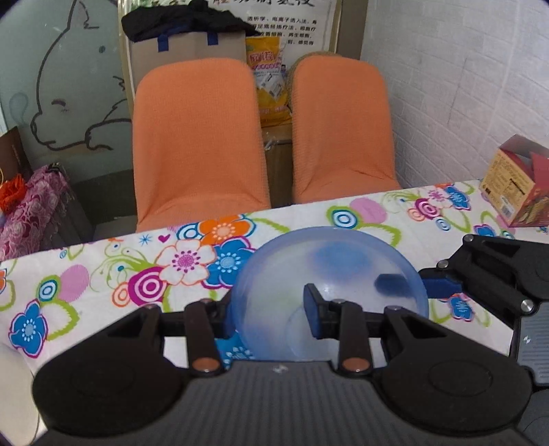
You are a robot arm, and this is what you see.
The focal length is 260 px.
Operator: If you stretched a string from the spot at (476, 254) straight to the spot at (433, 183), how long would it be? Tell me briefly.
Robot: Looks like 834 millimeters.
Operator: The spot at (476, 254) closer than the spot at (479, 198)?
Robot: Yes
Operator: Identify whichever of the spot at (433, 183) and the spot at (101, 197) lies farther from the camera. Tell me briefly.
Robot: The spot at (101, 197) is further.
